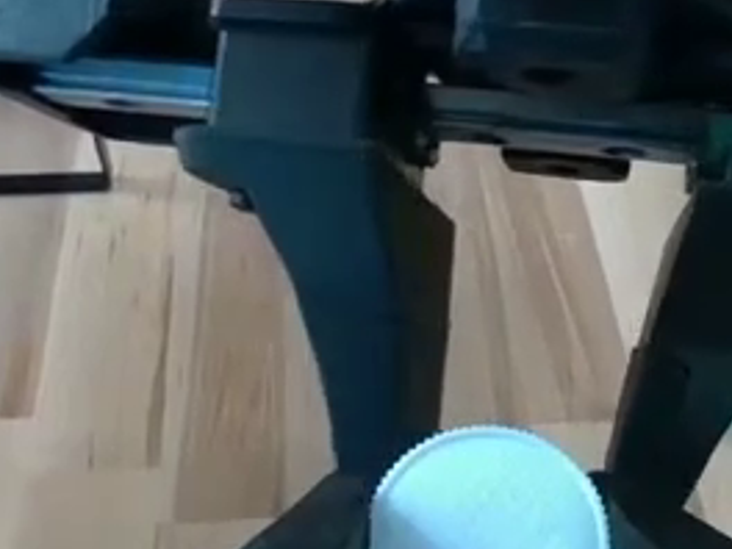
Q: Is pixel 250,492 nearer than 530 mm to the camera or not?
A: yes
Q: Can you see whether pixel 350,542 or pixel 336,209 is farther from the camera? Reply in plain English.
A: Farther: pixel 336,209
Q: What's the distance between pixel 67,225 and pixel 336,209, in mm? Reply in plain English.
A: They're about 281 mm apart.
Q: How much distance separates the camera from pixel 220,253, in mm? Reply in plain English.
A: Approximately 374 mm.
